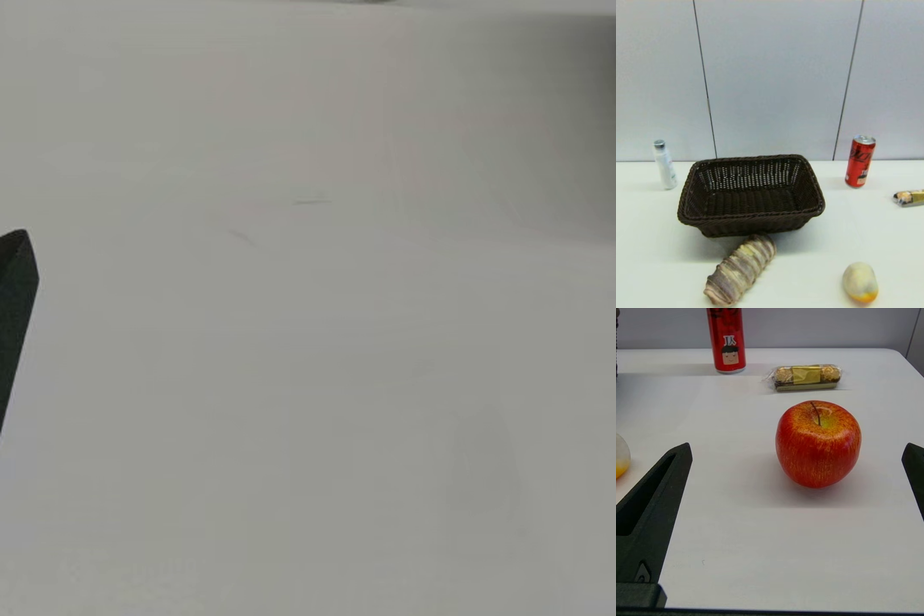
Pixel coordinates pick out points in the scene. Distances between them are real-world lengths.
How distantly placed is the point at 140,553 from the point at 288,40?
0.30 meters

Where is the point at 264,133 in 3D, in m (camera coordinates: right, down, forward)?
(-0.019, -0.076, 0.369)

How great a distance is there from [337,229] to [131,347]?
0.306 ft

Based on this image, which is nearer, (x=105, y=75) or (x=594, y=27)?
(x=105, y=75)

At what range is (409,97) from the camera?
39.9cm

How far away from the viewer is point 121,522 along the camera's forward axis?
22.2 centimetres

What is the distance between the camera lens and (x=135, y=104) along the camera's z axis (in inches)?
15.04

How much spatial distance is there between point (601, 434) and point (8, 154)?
0.25 meters

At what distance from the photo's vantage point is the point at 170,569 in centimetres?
21.3

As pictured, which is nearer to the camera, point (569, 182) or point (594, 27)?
point (569, 182)

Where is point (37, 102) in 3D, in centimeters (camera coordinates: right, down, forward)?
(-12.2, -9.3, 38.1)

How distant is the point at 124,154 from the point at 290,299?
0.11 meters

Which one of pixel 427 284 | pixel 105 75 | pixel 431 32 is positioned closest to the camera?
pixel 427 284

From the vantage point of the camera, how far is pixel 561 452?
0.803 feet

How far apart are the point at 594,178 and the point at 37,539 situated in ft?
0.84

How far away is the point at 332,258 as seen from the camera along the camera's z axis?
306 mm

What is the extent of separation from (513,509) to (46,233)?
189 mm

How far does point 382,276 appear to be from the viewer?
0.30m

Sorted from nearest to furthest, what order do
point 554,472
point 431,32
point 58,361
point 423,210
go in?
point 554,472
point 58,361
point 423,210
point 431,32

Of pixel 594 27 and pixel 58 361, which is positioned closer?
pixel 58 361

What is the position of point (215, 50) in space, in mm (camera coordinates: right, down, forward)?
(-47, -130, 426)

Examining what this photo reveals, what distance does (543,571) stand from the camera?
216 millimetres

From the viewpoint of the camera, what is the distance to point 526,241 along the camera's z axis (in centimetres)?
31.7
